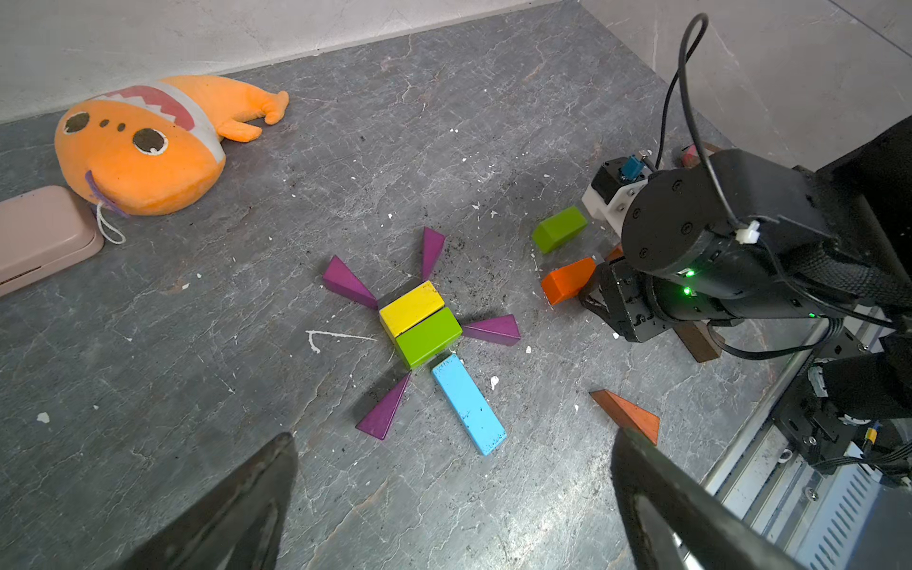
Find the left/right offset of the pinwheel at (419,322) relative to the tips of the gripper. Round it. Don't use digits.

left: three centimetres

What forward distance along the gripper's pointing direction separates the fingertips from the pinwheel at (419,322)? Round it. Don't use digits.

twenty centimetres

